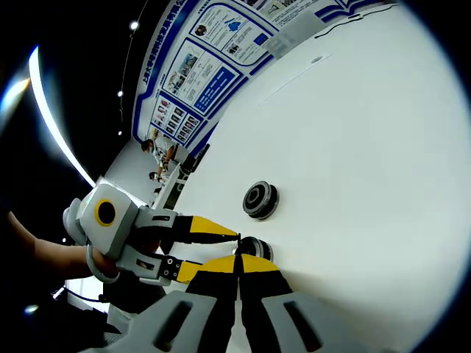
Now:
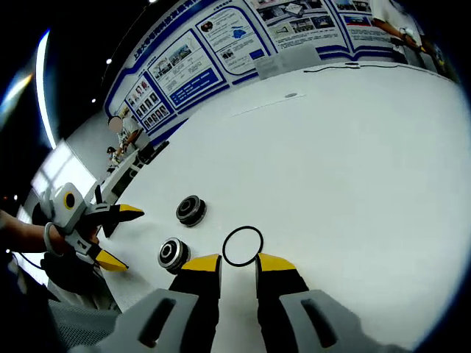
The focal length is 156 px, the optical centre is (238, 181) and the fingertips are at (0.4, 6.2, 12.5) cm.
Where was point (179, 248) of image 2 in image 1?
[259, 248]
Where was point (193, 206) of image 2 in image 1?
[263, 194]
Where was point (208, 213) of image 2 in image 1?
[282, 199]
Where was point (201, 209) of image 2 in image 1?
[273, 196]
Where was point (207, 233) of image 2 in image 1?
[285, 222]
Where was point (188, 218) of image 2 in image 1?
[260, 210]
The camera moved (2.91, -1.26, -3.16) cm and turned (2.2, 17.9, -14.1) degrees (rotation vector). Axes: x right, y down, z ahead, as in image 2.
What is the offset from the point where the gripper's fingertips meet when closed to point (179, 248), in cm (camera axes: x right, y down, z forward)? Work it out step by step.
Match in image 1: (259, 248)
Lens distortion: too large to triangulate
Depth by eye ≈ 15.5 cm
Right of the camera ≈ -6.6 cm
Down from the camera ≈ 7.5 cm
Offset = (right, down, depth) − fingertips = (-6.6, 7.5, 15.5) − (0.4, 6.2, 12.5) = (-7.0, 1.3, 3.0) cm
Would closing now pinch that exact spot? no
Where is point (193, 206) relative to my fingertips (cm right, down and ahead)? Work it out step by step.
Match in image 1: (263, 194)
Lens distortion: too large to triangulate
Depth by eye ≈ 19.6 cm
Right of the camera ≈ -5.9 cm
Down from the camera ≈ 3.2 cm
Offset = (right, down, depth) − fingertips = (-5.9, 3.2, 19.6) − (0.4, 6.2, 12.5) = (-6.3, -3.0, 7.1) cm
Would closing now pinch that exact spot? no
